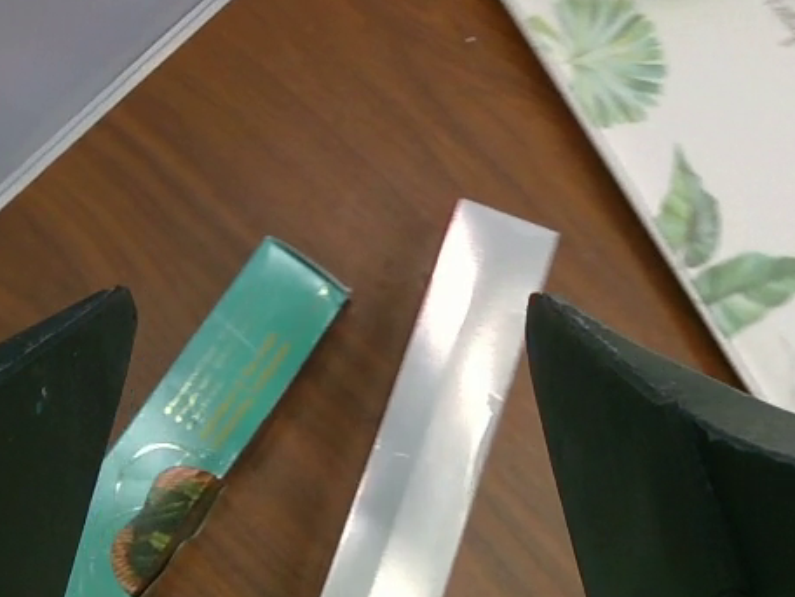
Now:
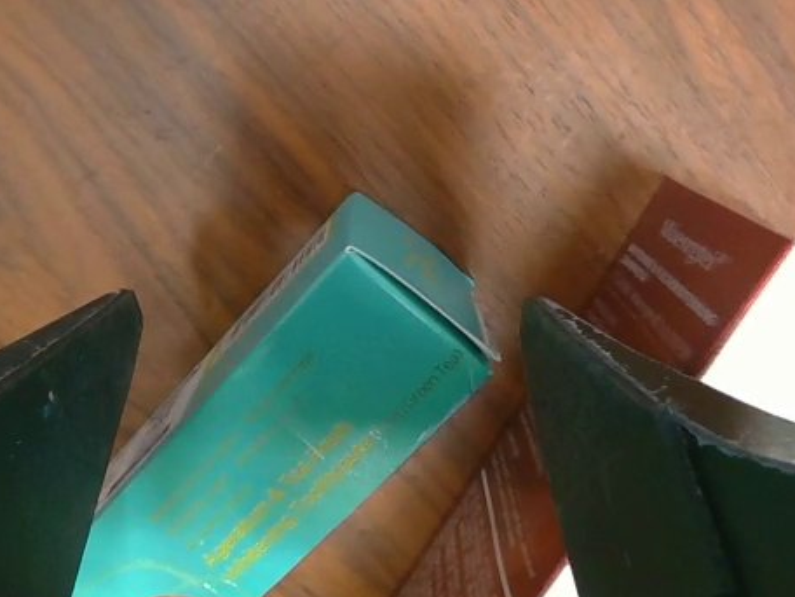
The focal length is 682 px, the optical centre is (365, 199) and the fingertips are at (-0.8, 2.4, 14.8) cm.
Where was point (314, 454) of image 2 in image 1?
[258, 355]
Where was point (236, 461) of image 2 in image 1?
[216, 364]
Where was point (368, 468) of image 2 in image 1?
[289, 361]
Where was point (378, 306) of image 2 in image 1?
[286, 268]
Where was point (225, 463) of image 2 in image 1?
[210, 366]
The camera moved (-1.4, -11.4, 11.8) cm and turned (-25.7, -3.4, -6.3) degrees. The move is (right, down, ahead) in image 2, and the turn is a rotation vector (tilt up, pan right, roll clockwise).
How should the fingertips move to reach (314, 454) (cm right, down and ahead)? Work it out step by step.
Match in image 1: (258, 355)
Lens distortion: small
With the camera's turn undone = (258, 355) rotated by (25.7, 3.4, 6.3) degrees = (300, 34)
Shift in y = 34 - 454 = -420 px
Pixels from centre = 34 - 199 = -165 px
Depth = (focal length * move down - pixels from centre * move ahead) / shift = (682 * (-11.4) - (-165) * 11.8) / (-420) = (-7774.8 - (-1947)) / (-420) = -5827.8 / (-420) = 13.9 cm
Right of the camera = (x - centre x) * depth / focal length = (314 - 365) * 13.9 / 682 = -1.0 cm
Down from the camera = (y - centre y) * depth / focal length = (454 - 199) * 13.9 / 682 = 5.2 cm
From the fingertips = (right, down, depth) - fingertips = (-1.0, 5.2, 13.9) - (-0.8, 2.4, 14.8) = (-0.2, 2.8, -0.9) cm
Between the fingers? maybe
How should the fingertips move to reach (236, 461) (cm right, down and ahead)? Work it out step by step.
Match in image 1: (216, 364)
Lens distortion: small
With the camera's turn undone = (216, 364) rotated by (25.7, 3.4, 6.3) degrees = (259, 38)
Shift in y = 38 - 461 = -423 px
Pixels from centre = 38 - 199 = -161 px
Depth = (focal length * move down - pixels from centre * move ahead) / shift = (682 * (-11.4) - (-161) * 11.8) / (-423) = (-7774.8 - (-1899.8)) / (-423) = -5875 / (-423) = 13.9 cm
Right of the camera = (x - centre x) * depth / focal length = (236 - 365) * 13.9 / 682 = -2.6 cm
Down from the camera = (y - centre y) * depth / focal length = (461 - 199) * 13.9 / 682 = 5.3 cm
From the fingertips = (right, down, depth) - fingertips = (-2.6, 5.3, 13.9) - (-0.8, 2.4, 14.8) = (-1.8, 2.9, -0.9) cm
Between the fingers? maybe
